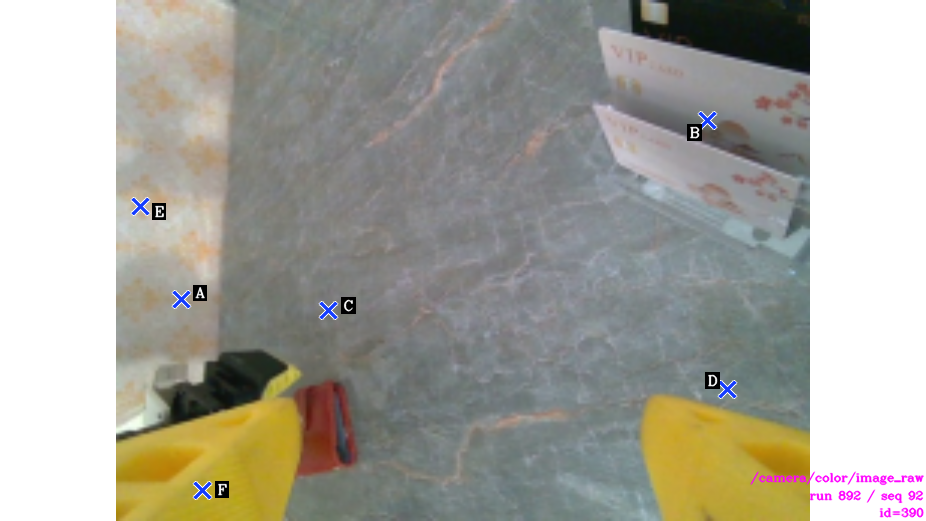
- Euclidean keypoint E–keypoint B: 0.689 meters
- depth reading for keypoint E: 0.583 meters
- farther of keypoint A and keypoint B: keypoint A
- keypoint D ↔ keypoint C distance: 0.348 meters
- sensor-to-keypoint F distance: 0.063 meters
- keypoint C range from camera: 0.425 meters
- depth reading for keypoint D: 0.194 meters
